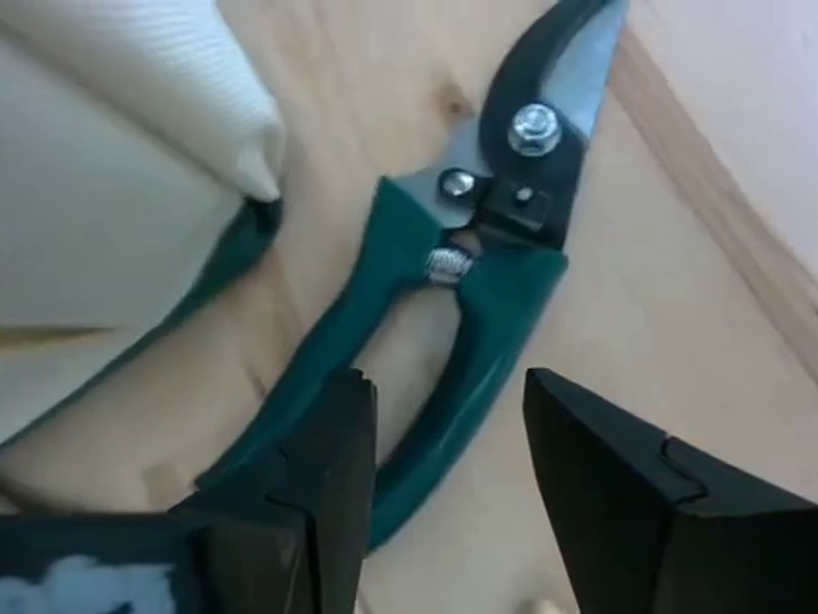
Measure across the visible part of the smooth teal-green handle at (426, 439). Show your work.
True size ~ 7.9 cm
Edge pixels: (370, 547), (527, 248)
Size in the image = sqrt((527 - 370)**2 + (547 - 248)**2) = 338 px
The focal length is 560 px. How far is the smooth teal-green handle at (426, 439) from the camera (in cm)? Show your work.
Distance = focal length * true size / size in the image = 560 * 7.9 / 338 = 13.1 cm
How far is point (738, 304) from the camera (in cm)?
12.8
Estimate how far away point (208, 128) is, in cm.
11.0
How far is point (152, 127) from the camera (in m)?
0.103
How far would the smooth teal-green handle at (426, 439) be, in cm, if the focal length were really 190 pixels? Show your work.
Distance = focal length * true size / size in the image = 190 * 7.9 / 338 = 4.4 cm
